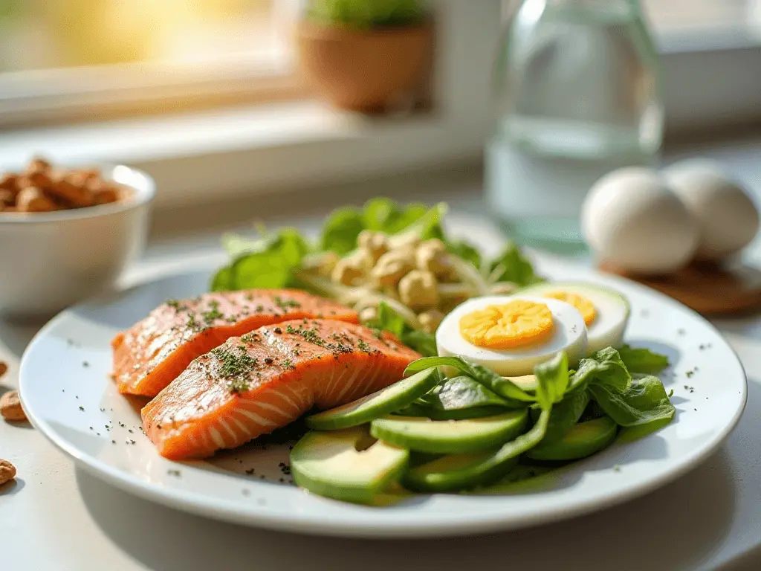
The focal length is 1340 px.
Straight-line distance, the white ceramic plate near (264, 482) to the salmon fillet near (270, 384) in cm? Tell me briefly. About 4.1 centimetres, straight-line.
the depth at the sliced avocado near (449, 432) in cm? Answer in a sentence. It's 47.4 centimetres away.
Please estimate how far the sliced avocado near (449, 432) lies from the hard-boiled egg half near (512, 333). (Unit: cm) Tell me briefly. roughly 7.3 centimetres
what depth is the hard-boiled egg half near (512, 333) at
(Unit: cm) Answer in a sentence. I'd estimate 53.3 centimetres.
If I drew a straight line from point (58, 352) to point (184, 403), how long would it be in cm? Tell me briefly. approx 9.1 centimetres
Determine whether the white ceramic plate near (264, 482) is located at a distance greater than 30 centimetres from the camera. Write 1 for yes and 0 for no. 1
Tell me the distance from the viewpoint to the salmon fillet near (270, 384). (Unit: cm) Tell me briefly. About 50.2 centimetres.
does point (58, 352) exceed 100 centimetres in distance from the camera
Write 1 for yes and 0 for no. 0
